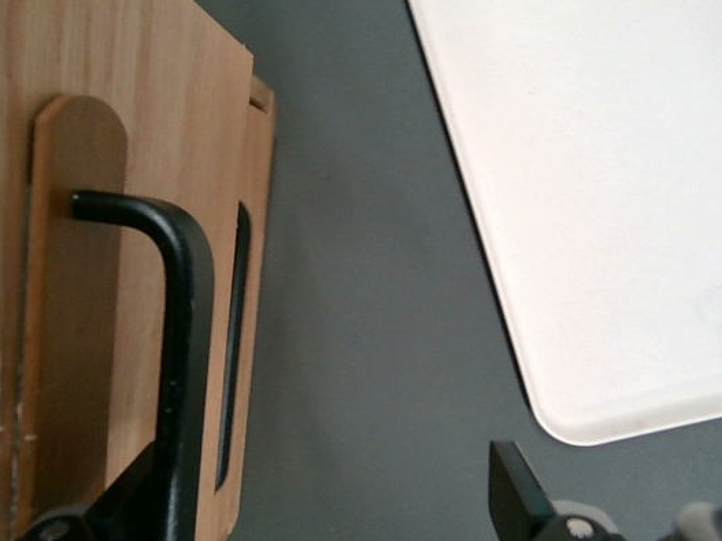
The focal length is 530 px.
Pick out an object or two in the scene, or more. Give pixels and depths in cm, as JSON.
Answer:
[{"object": "handle", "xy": [176, 352], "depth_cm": 12.2}]

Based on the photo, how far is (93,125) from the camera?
0.144 m

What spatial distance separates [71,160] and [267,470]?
35.1cm

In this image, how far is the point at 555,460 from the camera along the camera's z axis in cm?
38.9

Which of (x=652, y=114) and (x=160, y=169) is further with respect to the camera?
(x=652, y=114)

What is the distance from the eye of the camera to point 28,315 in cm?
12.8

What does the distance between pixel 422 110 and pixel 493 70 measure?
56 mm

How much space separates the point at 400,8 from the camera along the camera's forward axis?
0.375 metres

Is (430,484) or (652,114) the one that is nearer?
(652,114)

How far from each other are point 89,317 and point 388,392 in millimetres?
288

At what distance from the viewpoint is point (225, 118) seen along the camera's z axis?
9.47 inches

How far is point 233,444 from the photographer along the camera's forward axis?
1.286 ft

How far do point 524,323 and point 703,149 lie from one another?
167 millimetres

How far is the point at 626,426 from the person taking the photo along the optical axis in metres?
0.377

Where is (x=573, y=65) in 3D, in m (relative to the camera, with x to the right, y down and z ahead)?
(0.145, -0.141, 0.359)

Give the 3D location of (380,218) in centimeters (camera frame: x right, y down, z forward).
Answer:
(1.4, -3.9, 39.3)

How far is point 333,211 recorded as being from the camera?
39.9 cm

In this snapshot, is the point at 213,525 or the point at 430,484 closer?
the point at 213,525
